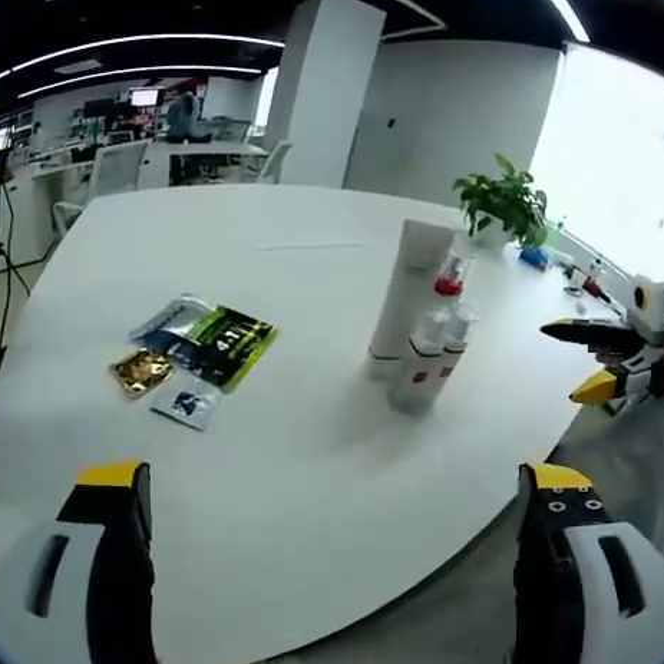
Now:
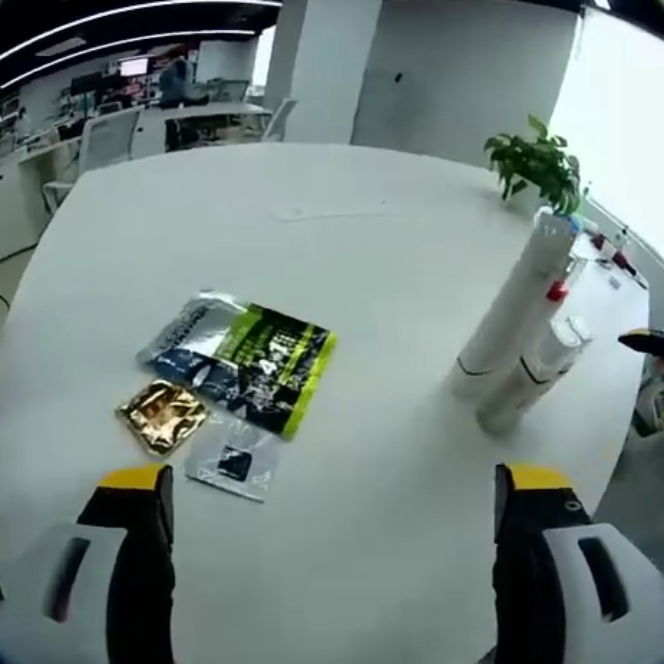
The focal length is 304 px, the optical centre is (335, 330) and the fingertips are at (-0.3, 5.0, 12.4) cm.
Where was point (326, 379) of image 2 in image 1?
[266, 357]
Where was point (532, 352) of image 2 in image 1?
[417, 333]
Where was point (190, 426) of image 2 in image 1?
[160, 378]
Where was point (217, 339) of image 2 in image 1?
[189, 326]
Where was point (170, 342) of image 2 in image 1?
[155, 326]
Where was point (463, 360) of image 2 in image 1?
[372, 348]
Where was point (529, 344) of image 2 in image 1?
[414, 327]
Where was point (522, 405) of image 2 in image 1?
[419, 380]
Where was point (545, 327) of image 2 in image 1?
[427, 312]
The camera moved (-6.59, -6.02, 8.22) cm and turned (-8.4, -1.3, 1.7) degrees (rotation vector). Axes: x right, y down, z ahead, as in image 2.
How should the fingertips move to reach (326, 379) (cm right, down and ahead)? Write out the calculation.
In image 1: (266, 357)
Lens distortion: small
Without the rotation = (266, 357) rotated by (8.4, 1.3, -1.7) degrees = (274, 314)
Disparity in y = 314 - 379 = -65 px
Pixels from centre = 314 - 330 = -16 px
Depth = (focal length × move down - pixels from centre × move ahead) / disparity = (304 × (-6.02) - (-16) × 8.22) / (-65) = (-1830.08 - (-131.52)) / (-65) = -1698.56 / (-65) = 26.1 cm
Right of the camera = (x - centre x) × depth / focal length = (326 - 335) × 26.1 / 304 = -0.8 cm
Down from the camera = (y - centre y) × depth / focal length = (379 - 330) × 26.1 / 304 = 4.2 cm
From the fingertips = (right, down, depth) - fingertips = (-0.8, 4.2, 26.1) - (-0.3, 5.0, 12.4) = (-0.5, -0.8, 13.7) cm
Between the fingers? no
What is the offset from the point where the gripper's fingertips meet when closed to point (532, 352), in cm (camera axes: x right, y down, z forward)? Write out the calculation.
In image 1: (417, 333)
Lens distortion: too large to triangulate
Estimated depth ≈ 19.5 cm
Right of the camera ≈ 15.0 cm
Down from the camera ≈ 1.6 cm
From the fingertips = (right, down, depth) - fingertips = (15.0, 1.6, 19.5) - (-0.3, 5.0, 12.4) = (15.3, -3.4, 7.1) cm
Between the fingers? no
